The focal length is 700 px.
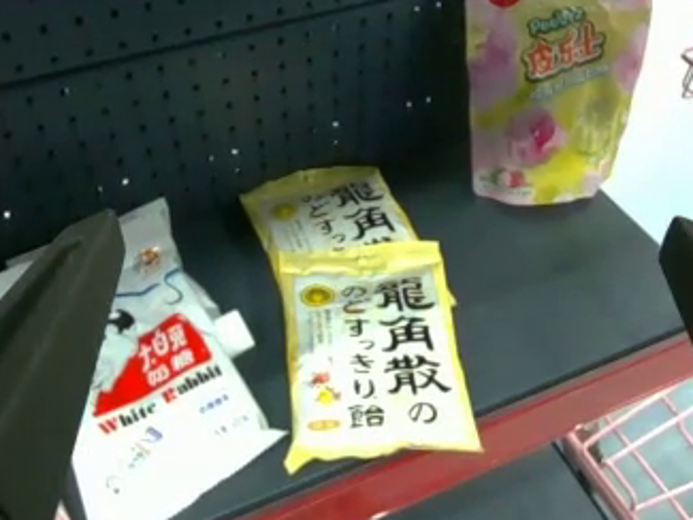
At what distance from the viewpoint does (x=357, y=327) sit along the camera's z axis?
53.0cm

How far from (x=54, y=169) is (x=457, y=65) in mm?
369

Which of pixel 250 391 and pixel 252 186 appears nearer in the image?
pixel 250 391

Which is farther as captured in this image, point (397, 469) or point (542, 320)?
point (542, 320)

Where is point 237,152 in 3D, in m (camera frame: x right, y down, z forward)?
(-0.096, -0.095, 0.625)

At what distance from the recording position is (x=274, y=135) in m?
0.630

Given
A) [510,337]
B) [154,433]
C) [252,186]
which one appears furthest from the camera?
[252,186]

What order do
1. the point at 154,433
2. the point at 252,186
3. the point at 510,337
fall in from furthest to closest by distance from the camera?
the point at 252,186
the point at 510,337
the point at 154,433

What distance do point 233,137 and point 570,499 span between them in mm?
612

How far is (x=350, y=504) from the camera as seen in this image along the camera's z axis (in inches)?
18.96

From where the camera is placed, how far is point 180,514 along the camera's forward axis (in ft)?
1.478

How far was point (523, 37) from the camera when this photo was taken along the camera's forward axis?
1.929 ft

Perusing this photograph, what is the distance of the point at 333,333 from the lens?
20.63 inches

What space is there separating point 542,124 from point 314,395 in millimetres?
317

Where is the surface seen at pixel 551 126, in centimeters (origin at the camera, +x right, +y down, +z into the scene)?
(18.1, -11.7, 61.8)

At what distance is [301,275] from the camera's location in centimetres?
56.9

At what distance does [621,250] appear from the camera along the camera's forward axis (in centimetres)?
62.3

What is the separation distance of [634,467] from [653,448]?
0.067 metres

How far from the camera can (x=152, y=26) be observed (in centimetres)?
52.6

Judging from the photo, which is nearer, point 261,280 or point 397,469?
point 397,469

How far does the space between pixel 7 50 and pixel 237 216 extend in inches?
9.16

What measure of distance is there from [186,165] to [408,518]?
0.510 m

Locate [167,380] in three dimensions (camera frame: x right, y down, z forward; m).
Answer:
(-0.123, 0.084, 0.480)
